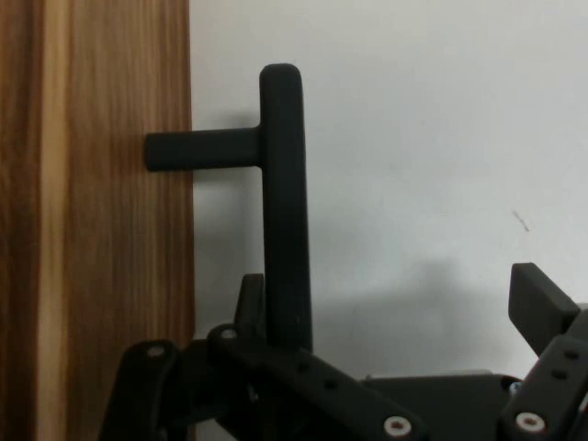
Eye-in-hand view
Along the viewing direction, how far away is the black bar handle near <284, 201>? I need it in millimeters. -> 174 mm.
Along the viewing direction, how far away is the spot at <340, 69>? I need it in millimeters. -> 247 mm.
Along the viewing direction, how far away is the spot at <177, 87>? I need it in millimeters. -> 238 mm.
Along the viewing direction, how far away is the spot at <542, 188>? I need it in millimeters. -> 228 mm.
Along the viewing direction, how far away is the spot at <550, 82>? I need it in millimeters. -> 234 mm.
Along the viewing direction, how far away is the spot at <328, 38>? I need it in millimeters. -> 249 mm.
